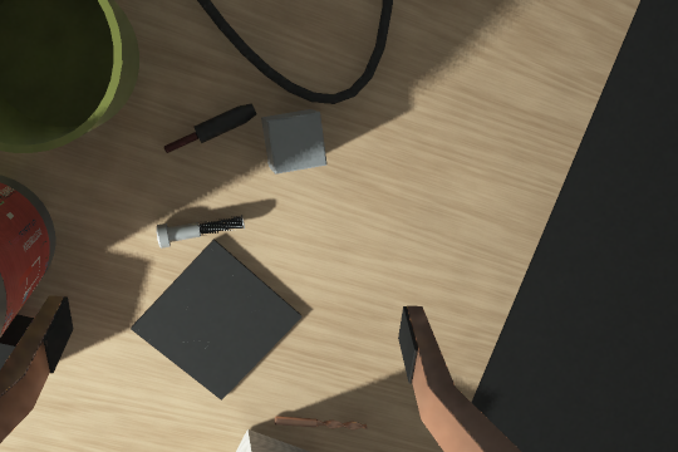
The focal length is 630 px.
Q: How far is the mug displaced vertically from the end effector's aim, in the end effector frame in inches? Answer in JSON. Positive means up.
A: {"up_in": 0.7}
Q: Which way is the drill bit from the fingertips, left or right, and how far in inches? Answer in JSON. Positive means left.
A: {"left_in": -1.3}
Q: How far forward along the approach axis does the block seen at (294, 141) sit relative to the gripper's fingertips in inches? Answer in JSON.
A: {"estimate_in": 5.9}
Q: How much do I need to move up or down, in my own frame, to center the gripper on the tile seen at (216, 320) in inches? Answer in JSON. Use signs: + is up.
A: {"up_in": -4.4}
Q: need to line the fingers up with the mug, which way, left or right? Answer in JSON.
A: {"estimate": "left"}
Q: If you want to line up with the bolt, is it a left or a right move? Answer in JSON.
A: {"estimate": "left"}
